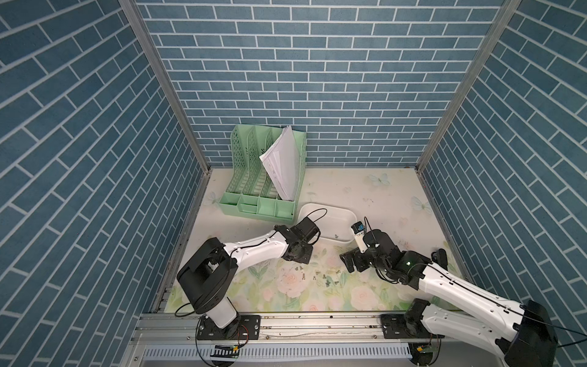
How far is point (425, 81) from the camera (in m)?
0.912
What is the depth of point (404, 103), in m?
0.986
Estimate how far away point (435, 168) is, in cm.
115.1
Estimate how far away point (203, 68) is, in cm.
86.8
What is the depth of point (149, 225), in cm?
81.5
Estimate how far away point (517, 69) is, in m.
0.708
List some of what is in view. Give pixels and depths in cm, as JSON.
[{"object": "white paper stack", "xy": [281, 161], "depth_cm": 92.3}, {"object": "aluminium base rail", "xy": [287, 340], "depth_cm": 73.3}]
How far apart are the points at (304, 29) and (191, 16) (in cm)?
37.6
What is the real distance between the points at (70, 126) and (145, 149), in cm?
25.9
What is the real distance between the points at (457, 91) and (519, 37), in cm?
25.1
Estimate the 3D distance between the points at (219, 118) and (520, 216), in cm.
118.9
